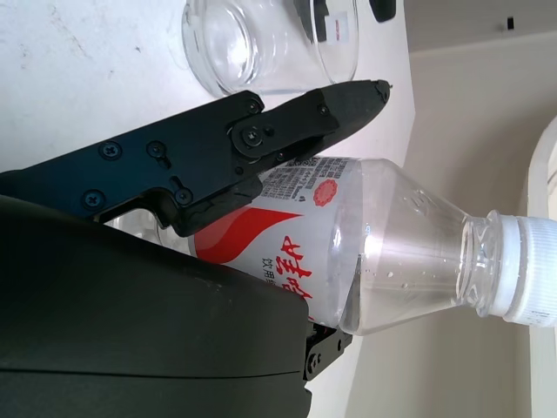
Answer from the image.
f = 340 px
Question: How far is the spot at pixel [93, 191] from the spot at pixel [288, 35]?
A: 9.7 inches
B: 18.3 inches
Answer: A

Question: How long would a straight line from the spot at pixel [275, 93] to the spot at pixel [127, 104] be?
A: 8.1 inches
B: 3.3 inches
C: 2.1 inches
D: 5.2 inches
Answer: D

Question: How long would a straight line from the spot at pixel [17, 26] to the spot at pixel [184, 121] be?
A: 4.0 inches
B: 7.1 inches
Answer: A

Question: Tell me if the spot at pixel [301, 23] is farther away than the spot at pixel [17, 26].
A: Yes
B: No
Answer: A

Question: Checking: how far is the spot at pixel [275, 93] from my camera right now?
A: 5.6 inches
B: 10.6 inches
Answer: B

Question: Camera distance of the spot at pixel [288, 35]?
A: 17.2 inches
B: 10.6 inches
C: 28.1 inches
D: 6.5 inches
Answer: B

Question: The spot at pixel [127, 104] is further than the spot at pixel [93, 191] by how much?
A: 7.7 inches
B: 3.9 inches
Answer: B

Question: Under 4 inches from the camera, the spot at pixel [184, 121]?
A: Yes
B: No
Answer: A

